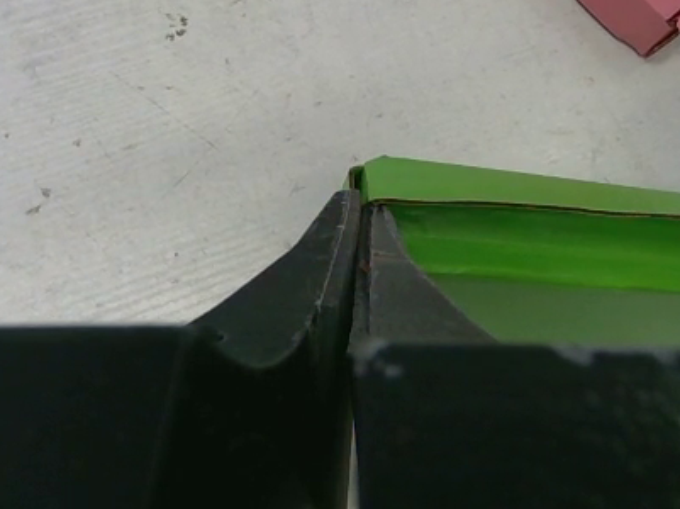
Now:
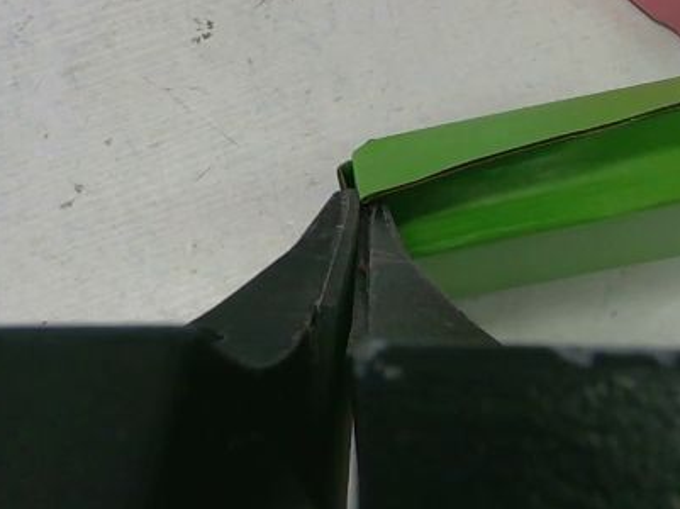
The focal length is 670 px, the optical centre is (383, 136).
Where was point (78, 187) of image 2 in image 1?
[46, 191]
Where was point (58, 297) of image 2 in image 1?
[28, 310]
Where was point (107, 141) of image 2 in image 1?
[76, 142]
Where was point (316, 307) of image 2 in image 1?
on the gripper
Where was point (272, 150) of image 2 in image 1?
[253, 154]
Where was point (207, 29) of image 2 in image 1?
[181, 26]
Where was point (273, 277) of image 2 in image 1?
on the gripper
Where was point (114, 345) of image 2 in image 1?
on the gripper
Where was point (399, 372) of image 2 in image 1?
on the gripper
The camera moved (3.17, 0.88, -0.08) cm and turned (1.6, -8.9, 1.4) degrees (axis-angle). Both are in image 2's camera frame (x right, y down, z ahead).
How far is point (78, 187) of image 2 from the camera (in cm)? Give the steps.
Match in image 1: (46, 191)
Lens distortion: small
Without the rotation = (46, 191) rotated by (-1.6, 8.9, -1.4) degrees = (169, 212)
Parallax in x = 169 − 78 = 91 px
Pixels from centre = 169 − 383 = -214 px
Depth = (focal length × move right − pixels from centre × move ahead) ÷ parallax = (670 × 3.17 − (-214) × (-0.08)) ÷ 91 = (2123.9 − 17.12) ÷ 91 = 2106.78 ÷ 91 = 23.2 cm
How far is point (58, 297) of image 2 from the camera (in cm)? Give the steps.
Match in image 1: (28, 310)
Lens distortion: small
Without the rotation = (28, 310) rotated by (-1.6, 8.9, -1.4) degrees = (154, 325)
Parallax in x = 154 − 58 = 96 px
Pixels from centre = 154 − 383 = -229 px
Depth = (focal length × move right − pixels from centre × move ahead) ÷ parallax = (670 × 3.17 − (-229) × (-0.08)) ÷ 96 = (2123.9 − 18.32) ÷ 96 = 2105.58 ÷ 96 = 21.9 cm
